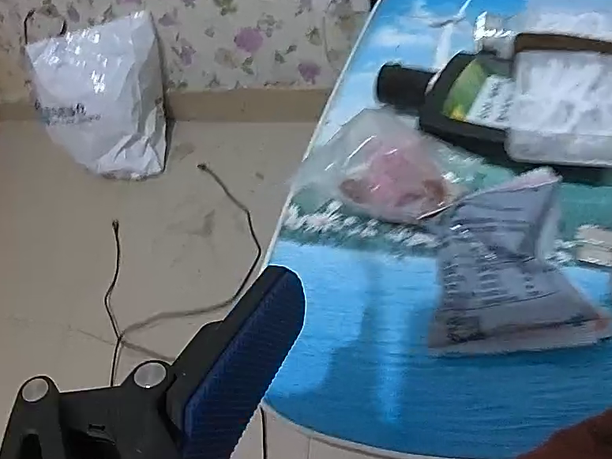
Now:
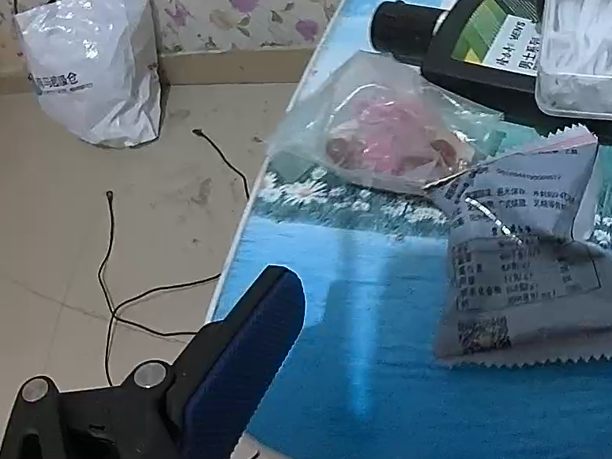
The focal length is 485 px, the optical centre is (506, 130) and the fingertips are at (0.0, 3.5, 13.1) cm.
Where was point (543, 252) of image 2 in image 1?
[510, 267]
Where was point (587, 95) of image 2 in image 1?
[547, 144]
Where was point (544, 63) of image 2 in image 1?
[513, 120]
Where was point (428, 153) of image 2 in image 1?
[422, 191]
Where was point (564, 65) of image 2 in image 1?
[529, 121]
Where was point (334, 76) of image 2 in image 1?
[346, 127]
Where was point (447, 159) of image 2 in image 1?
[437, 196]
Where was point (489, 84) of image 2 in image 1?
[470, 135]
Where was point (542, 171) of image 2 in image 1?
[510, 204]
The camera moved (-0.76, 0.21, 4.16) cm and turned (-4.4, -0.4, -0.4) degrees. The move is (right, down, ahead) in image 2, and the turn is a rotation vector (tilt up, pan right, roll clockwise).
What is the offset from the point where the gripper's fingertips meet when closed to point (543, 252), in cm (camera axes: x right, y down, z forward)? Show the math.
Same point in image 1: (510, 267)
Lens distortion: small
With the camera's turn undone = (510, 267) rotated by (4.4, 0.4, 0.4) degrees = (512, 228)
Parallax in x = 512 - 543 = -31 px
Pixels from centre = 512 - 506 = 6 px
Depth = (focal length * move right - pixels from centre * move ahead) / parallax = (485 * (-0.76) - 6 * 4.16) / (-31) = (-368.6 - 24.96) / (-31) = -393.56 / (-31) = 12.7 cm
Right of the camera = (x - centre x) * depth / focal length = (543 - 506) * 12.7 / 485 = 1.0 cm
Down from the camera = (y - centre y) * depth / focal length = (252 - 130) * 12.7 / 485 = 3.2 cm
Offset = (right, down, depth) - fingertips = (1.0, 3.2, 12.7) - (0.0, 3.5, 13.1) = (1.0, -0.3, -0.4) cm
Would closing now pinch that exact spot? yes
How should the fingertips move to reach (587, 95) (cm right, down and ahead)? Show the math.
Same point in image 1: (547, 144)
Lens distortion: small
With the camera's turn undone = (547, 144) rotated by (4.4, 0.4, 0.4) degrees = (550, 107)
Parallax in x = 550 - 587 = -37 px
Pixels from centre = 550 - 506 = 44 px
Depth = (focal length * move right - pixels from centre * move ahead) / parallax = (485 * (-0.76) - 44 * 4.16) / (-37) = (-368.6 - 183.04) / (-37) = -551.64 / (-37) = 14.9 cm
Right of the camera = (x - centre x) * depth / focal length = (587 - 506) * 14.9 / 485 = 2.5 cm
Down from the camera = (y - centre y) * depth / focal length = (95 - 130) * 14.9 / 485 = -1.1 cm
Offset = (right, down, depth) - fingertips = (2.5, -1.1, 14.9) - (0.0, 3.5, 13.1) = (2.5, -4.6, 1.8) cm
Would closing now pinch that exact spot? no
